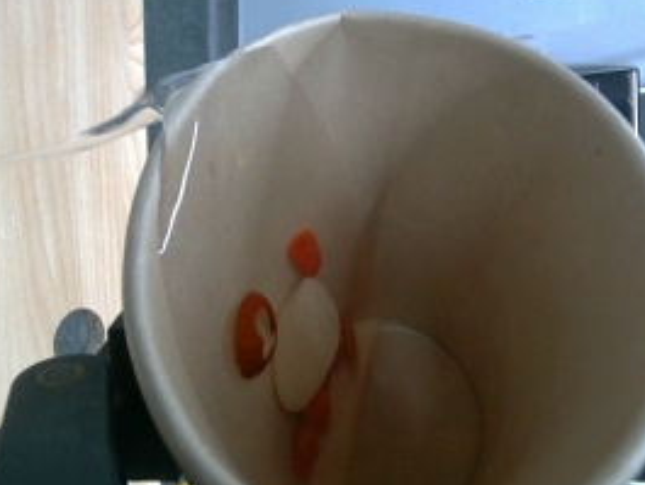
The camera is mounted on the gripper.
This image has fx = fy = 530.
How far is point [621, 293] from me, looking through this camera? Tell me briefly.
In this image, the depth of point [621, 293] is roughly 80 millimeters.
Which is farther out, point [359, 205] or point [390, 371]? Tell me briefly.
Of the pair point [359, 205] and point [390, 371], the one farther out is point [390, 371].
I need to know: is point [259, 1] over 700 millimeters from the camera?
yes
